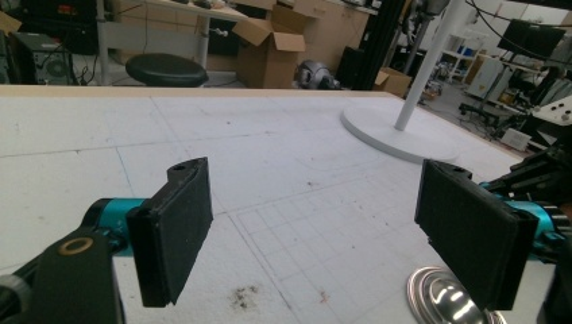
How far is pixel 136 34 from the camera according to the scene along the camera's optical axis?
180.4cm

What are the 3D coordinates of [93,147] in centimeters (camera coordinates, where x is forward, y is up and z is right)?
(29.2, 1.4, -19.3)

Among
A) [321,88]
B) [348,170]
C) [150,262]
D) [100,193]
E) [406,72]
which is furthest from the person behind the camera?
[406,72]

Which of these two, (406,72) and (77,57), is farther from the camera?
(406,72)

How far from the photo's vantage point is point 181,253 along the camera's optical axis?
7.5cm

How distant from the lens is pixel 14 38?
132.2 cm

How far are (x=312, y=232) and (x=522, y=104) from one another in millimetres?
4335

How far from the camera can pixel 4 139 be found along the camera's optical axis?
0.272m

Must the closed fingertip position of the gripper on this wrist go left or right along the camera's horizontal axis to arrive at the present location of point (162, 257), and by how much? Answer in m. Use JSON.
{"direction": "left", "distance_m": 0.038}

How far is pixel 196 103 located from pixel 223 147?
13.4cm

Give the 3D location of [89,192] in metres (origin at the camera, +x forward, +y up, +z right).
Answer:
(0.241, -0.025, -0.163)

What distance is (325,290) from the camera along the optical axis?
0.694ft

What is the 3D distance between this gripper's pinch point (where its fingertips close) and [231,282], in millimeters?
124

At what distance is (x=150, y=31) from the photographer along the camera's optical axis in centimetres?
182.9

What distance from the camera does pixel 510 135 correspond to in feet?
9.470

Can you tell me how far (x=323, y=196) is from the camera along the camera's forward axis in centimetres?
31.1

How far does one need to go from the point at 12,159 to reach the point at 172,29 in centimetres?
211.5

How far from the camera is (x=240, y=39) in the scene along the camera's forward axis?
103.11 inches

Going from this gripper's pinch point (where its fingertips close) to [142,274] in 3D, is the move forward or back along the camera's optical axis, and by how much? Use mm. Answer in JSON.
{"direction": "back", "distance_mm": 47}

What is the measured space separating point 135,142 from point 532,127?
3840mm

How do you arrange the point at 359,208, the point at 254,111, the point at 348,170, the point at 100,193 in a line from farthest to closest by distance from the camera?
the point at 254,111
the point at 348,170
the point at 359,208
the point at 100,193

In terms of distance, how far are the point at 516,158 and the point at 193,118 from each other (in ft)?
2.012

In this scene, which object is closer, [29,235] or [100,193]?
[29,235]

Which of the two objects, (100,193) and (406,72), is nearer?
(100,193)

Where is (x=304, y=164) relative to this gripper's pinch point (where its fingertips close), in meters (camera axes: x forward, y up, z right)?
(0.246, 0.005, 0.012)

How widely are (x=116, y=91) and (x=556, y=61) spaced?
4.057 meters

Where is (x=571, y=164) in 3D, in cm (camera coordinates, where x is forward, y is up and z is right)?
(30.0, -0.2, 29.4)
